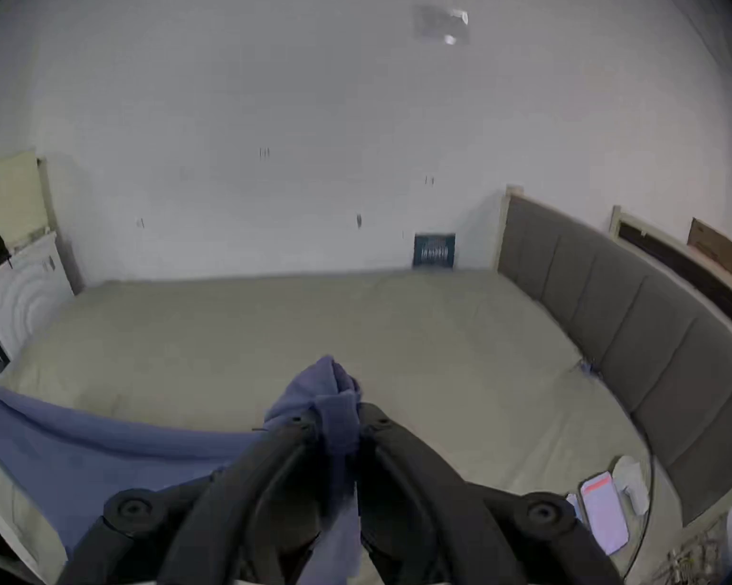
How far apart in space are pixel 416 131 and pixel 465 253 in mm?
543

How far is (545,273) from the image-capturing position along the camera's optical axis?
0.730 metres

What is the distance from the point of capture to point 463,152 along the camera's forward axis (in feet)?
2.979

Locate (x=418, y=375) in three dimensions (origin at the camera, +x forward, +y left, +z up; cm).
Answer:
(56.7, -11.6, -18.1)

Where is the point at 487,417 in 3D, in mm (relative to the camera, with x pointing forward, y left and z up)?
(458, -238, -241)

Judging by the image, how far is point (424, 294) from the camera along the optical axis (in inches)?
34.18

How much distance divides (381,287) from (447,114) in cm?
69.5

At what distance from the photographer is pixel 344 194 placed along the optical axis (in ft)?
3.130

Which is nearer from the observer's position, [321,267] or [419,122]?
[419,122]

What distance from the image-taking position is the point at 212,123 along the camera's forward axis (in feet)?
2.474

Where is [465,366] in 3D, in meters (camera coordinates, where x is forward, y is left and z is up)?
(0.581, -0.229, -0.169)

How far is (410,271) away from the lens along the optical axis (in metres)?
1.051

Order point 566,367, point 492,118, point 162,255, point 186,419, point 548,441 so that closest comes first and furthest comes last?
point 548,441 → point 186,419 → point 566,367 → point 492,118 → point 162,255

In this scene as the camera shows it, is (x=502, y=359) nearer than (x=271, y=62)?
Yes

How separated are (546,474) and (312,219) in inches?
40.42

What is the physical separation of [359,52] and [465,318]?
3.139 ft

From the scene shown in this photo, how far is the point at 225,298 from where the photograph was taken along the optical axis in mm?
862

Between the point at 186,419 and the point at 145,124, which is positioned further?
the point at 145,124

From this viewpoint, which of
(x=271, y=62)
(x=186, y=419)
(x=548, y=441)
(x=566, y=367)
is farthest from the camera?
(x=271, y=62)

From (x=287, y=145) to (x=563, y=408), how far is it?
1.110m

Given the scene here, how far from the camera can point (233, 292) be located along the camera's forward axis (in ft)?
2.942

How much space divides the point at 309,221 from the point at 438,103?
26.30 inches

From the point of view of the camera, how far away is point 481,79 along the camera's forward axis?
0.762 meters
